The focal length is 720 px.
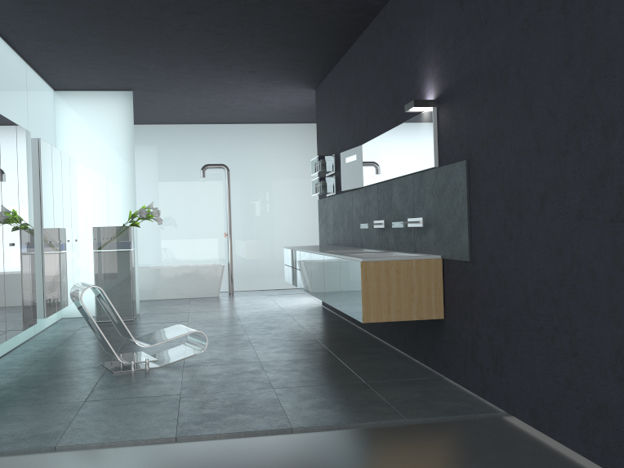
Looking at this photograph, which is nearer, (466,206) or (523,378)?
(523,378)

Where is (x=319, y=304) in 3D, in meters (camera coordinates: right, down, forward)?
(0.14, 1.26, 12.99)

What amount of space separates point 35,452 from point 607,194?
379 cm

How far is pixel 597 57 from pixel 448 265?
270 centimetres

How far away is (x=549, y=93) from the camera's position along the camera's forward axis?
14.3ft

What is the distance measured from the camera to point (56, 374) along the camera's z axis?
716 cm

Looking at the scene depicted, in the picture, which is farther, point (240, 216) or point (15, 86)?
point (240, 216)

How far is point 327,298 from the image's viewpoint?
26.0ft

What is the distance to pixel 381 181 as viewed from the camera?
823 centimetres

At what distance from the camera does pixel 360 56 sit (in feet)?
30.2

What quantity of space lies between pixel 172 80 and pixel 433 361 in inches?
271

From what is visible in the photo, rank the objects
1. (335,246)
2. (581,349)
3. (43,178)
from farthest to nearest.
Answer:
(335,246) → (43,178) → (581,349)

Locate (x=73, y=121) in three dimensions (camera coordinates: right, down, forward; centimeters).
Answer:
(-395, -187, 1206)

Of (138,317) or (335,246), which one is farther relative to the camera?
(138,317)

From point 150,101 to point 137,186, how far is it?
310 centimetres

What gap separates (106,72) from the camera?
35.5 feet

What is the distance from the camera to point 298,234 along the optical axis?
16528 mm

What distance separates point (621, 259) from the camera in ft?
12.1

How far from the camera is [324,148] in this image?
1197 centimetres

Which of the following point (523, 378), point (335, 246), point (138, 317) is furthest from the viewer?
point (138, 317)

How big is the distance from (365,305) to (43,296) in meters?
4.62

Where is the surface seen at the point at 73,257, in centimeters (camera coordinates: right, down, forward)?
(-361, 36, 1097)

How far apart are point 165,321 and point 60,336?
1.74 metres
